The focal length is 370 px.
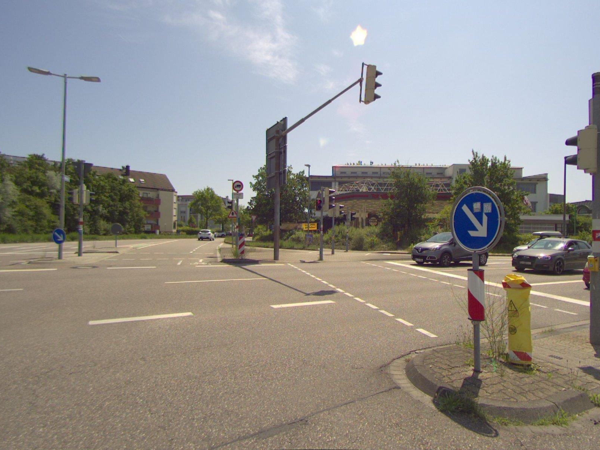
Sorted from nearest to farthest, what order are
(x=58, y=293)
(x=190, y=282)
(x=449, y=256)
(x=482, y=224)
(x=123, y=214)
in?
1. (x=482, y=224)
2. (x=58, y=293)
3. (x=190, y=282)
4. (x=449, y=256)
5. (x=123, y=214)

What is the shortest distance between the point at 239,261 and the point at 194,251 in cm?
509

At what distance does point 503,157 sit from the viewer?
3608cm

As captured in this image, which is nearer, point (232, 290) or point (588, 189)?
point (588, 189)

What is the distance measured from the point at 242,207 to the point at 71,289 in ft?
120

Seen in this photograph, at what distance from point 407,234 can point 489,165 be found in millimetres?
11431

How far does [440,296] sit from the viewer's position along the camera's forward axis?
832 cm

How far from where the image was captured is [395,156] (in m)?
35.7

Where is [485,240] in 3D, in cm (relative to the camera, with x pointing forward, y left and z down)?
(374, -193, 16)

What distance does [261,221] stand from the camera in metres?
46.5

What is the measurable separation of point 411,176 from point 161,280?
1165 inches

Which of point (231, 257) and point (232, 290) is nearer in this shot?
point (232, 290)

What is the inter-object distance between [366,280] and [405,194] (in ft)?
89.0

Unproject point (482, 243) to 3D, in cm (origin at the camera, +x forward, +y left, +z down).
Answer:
(381, -194, 19)

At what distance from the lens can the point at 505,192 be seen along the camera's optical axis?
34.8 meters

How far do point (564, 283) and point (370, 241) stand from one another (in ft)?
69.7

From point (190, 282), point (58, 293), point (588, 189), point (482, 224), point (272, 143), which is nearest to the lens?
point (482, 224)

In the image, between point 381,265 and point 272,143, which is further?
point 272,143

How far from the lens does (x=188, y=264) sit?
13.3m

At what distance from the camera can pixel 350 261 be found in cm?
1625

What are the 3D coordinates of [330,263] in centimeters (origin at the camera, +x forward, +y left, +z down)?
(1504, -129, 153)

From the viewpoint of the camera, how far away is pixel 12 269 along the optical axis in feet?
36.2

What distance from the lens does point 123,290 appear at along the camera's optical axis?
817 centimetres
